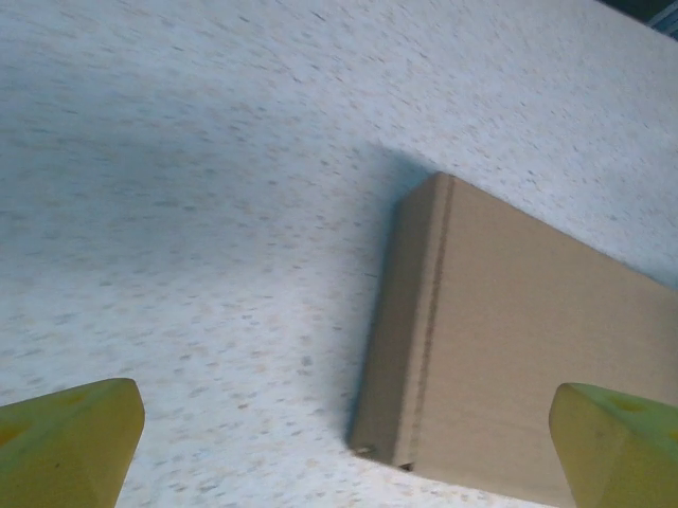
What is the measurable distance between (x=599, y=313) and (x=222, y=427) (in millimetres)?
240

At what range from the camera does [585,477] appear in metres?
0.081

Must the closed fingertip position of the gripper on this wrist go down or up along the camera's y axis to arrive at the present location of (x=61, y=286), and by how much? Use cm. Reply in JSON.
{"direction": "up", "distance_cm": 1.9}

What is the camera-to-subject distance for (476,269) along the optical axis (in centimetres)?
23.0

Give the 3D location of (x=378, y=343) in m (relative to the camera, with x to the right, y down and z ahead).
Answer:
(0.023, 0.051, 0.235)

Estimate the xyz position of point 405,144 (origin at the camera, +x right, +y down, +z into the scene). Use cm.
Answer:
(4.8, -8.0, 30.1)

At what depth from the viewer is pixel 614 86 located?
1.490 ft

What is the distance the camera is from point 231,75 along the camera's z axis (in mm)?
255

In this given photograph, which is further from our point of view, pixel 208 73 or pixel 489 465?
pixel 208 73

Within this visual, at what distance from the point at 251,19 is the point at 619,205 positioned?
371 mm

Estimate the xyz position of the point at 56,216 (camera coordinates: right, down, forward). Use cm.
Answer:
(-13.6, -1.8, 19.6)

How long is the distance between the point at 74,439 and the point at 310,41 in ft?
0.931

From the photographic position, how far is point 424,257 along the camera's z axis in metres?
0.222

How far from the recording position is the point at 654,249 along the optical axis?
1.327 feet

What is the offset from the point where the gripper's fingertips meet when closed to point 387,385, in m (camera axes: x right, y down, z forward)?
(0.023, 0.033, 0.117)

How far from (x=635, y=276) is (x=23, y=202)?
1.244ft

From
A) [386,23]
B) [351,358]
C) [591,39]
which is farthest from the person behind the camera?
[591,39]

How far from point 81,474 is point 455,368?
17.1 centimetres

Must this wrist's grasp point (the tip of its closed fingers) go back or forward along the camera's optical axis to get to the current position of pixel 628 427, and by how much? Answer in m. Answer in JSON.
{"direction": "back", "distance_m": 0.024}

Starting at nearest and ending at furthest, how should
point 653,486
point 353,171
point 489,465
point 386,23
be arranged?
point 653,486, point 489,465, point 353,171, point 386,23

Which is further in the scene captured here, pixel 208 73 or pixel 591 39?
pixel 591 39

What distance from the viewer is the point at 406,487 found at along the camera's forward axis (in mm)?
235

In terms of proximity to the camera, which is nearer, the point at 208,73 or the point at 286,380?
the point at 286,380

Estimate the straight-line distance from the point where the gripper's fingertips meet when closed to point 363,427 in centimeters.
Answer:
13.5

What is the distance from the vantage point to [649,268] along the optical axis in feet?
1.291

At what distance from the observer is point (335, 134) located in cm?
27.7

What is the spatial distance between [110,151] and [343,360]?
0.170m
